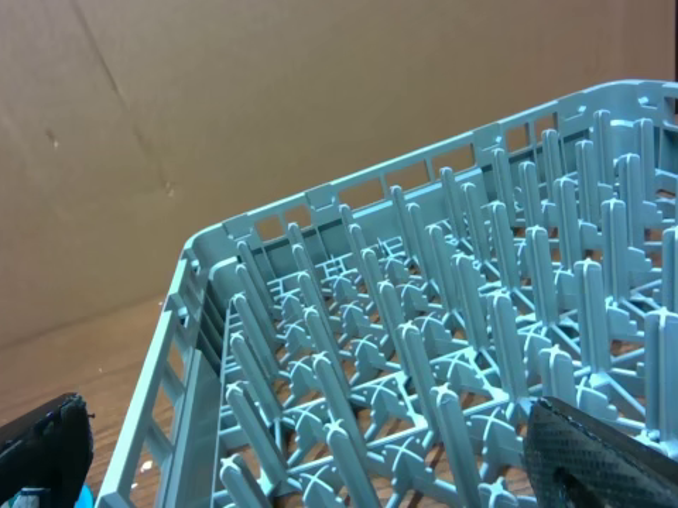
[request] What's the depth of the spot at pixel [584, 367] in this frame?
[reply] 290 millimetres
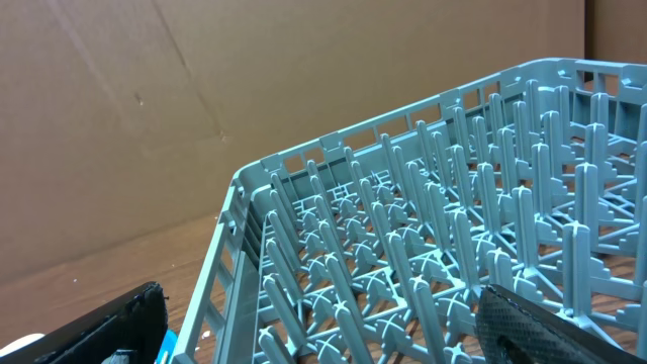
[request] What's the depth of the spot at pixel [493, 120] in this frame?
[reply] 461 millimetres
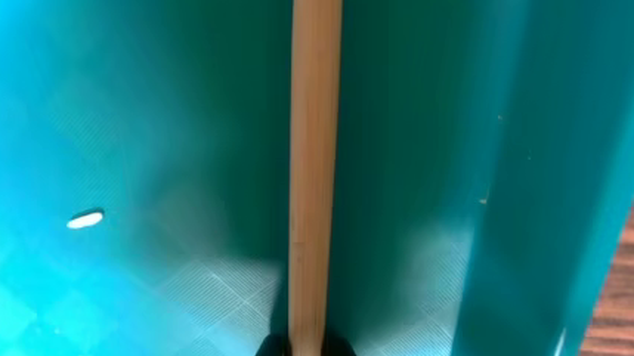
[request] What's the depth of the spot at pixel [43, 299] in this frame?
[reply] 99 millimetres
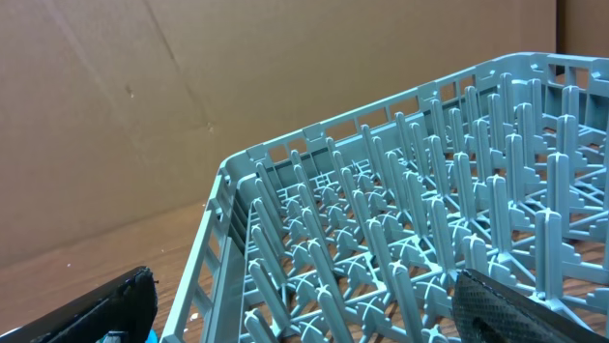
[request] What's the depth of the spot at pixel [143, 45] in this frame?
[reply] 528 millimetres
